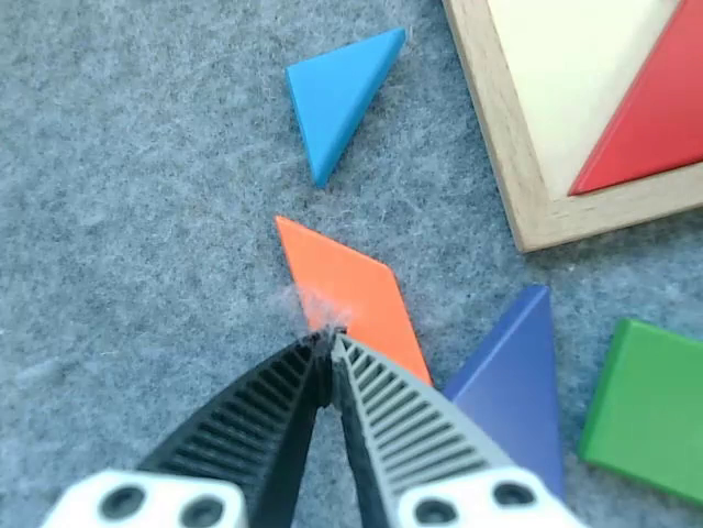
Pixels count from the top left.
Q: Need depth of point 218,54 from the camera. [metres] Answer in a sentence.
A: Point 218,54 lies at roughly 0.150 metres from the camera.
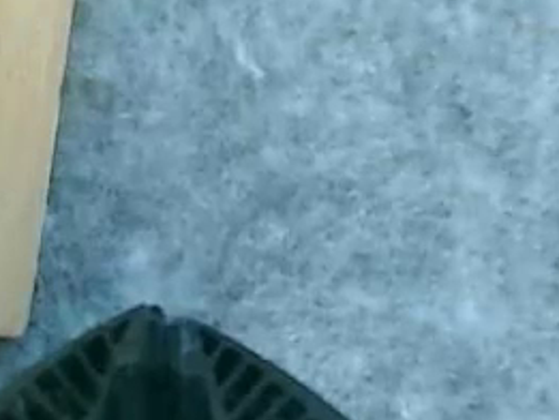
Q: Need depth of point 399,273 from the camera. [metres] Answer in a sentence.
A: Point 399,273 lies at roughly 0.137 metres from the camera.
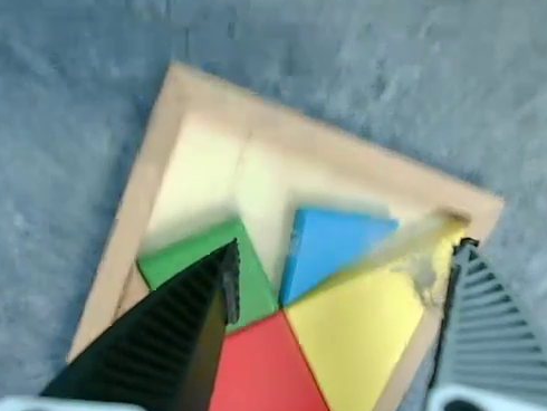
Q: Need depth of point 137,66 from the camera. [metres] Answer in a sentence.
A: Point 137,66 lies at roughly 0.150 metres from the camera.
